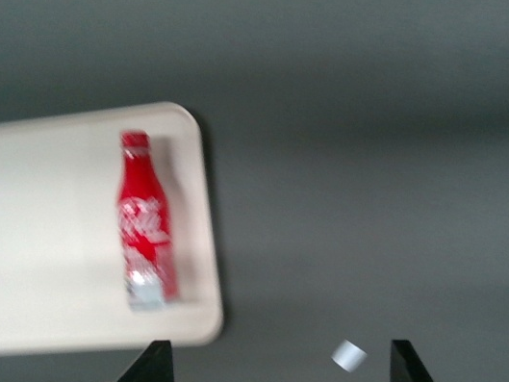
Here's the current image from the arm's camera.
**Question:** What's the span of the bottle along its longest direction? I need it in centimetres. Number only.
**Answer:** 18.0

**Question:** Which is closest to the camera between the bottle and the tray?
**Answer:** bottle

